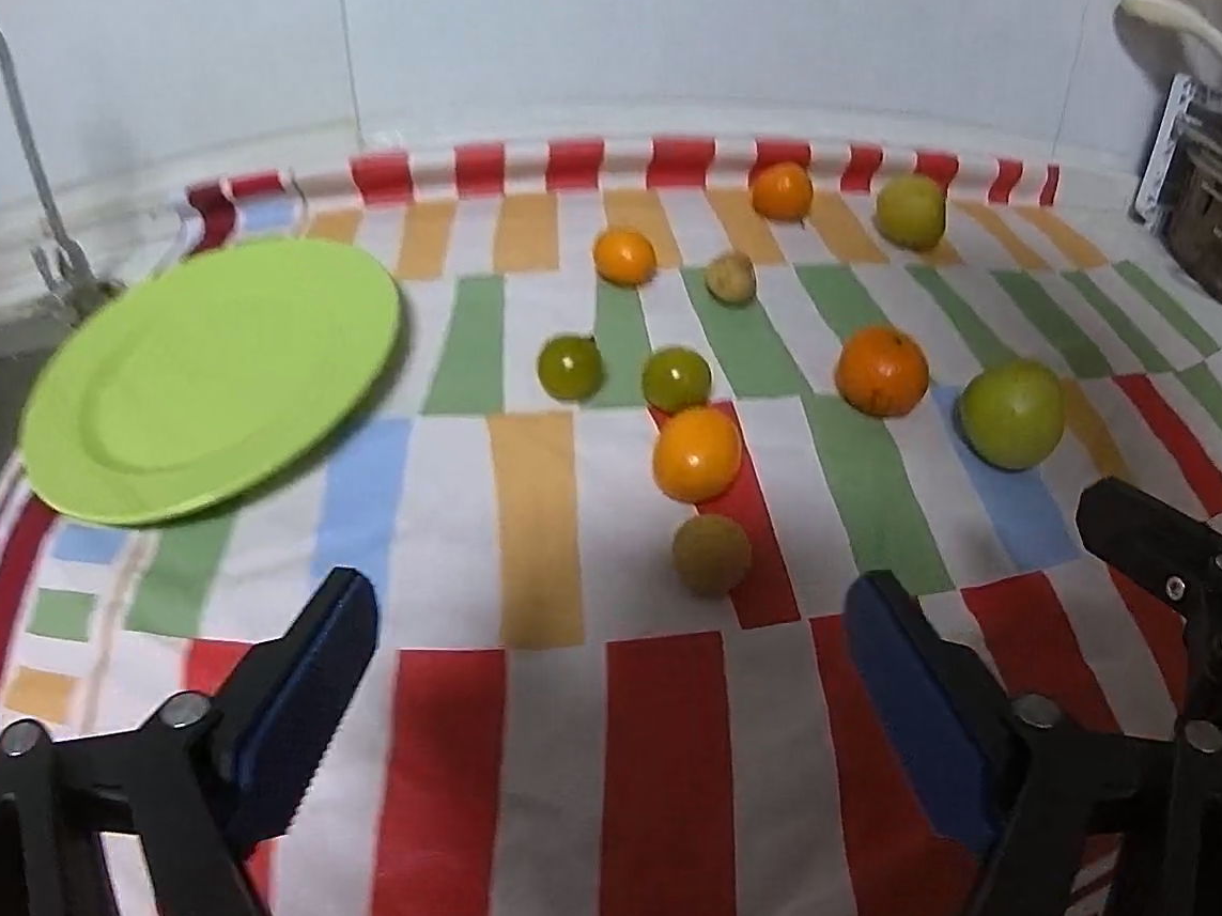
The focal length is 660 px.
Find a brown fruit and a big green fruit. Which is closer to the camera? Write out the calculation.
Brown fruit: pixel (709, 553), depth ≈ 20.7 cm
Big green fruit: pixel (1010, 414), depth ≈ 23.4 cm
Depths: 20.7 < 23.4
Answer: brown fruit
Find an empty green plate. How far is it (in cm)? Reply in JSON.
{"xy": [211, 376], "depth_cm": 29.2}
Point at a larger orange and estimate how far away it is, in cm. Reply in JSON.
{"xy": [880, 370], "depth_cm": 26.5}
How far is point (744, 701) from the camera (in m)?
0.18
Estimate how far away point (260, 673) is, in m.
0.08
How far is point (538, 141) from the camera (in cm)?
42.3
